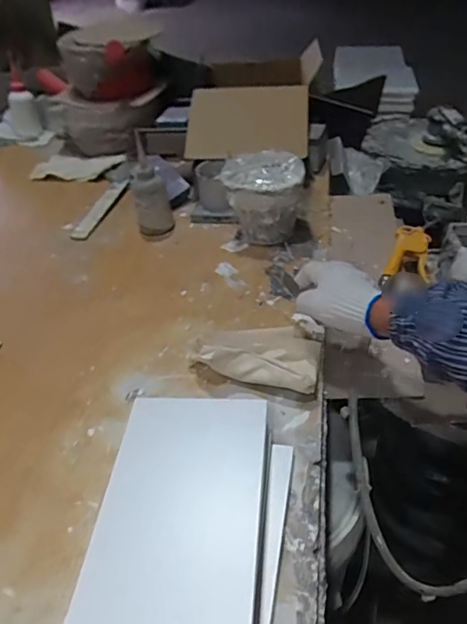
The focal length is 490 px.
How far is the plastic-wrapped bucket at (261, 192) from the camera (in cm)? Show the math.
Endpoints: (261, 151), (261, 246)
True size: about 15.5 cm
Size in the image = 246 - 151 = 95 px
Distance = focal length * true size / size in the image = 490 * 15.5 / 95 = 79.9 cm
